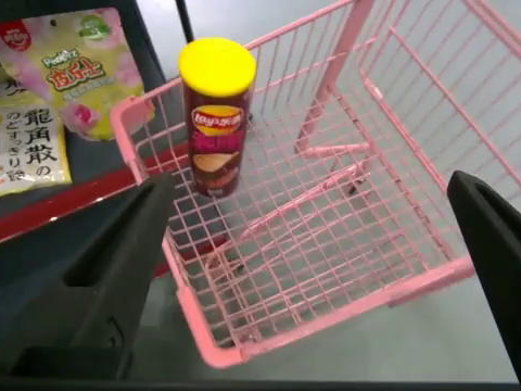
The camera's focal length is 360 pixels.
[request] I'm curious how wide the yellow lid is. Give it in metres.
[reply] 0.068
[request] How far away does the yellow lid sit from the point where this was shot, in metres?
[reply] 0.318
